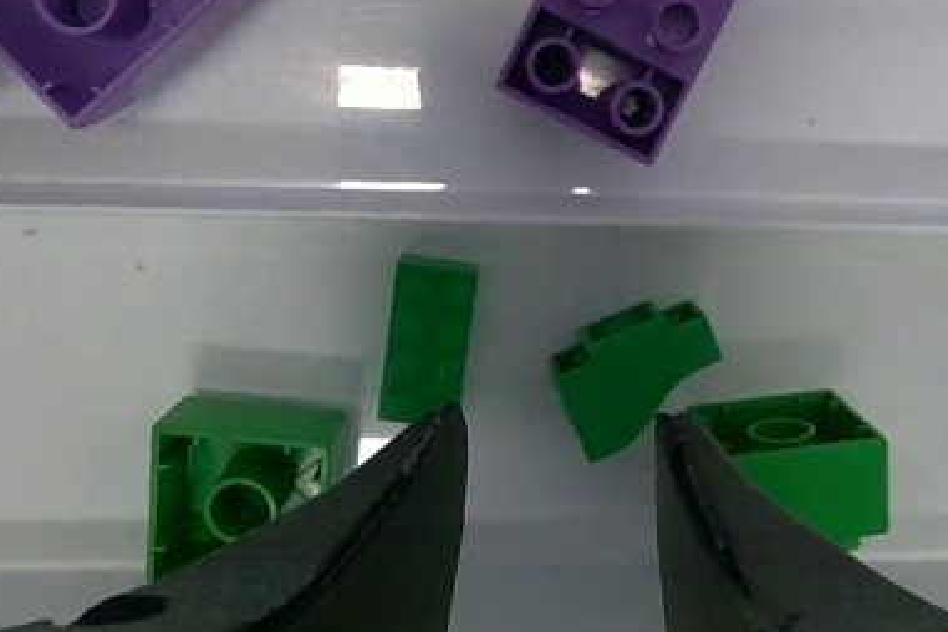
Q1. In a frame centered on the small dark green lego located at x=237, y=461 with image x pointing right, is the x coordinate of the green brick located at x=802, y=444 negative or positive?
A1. Positive

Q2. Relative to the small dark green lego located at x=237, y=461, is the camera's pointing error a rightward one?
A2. Yes

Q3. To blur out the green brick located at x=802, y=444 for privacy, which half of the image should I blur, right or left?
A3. Right

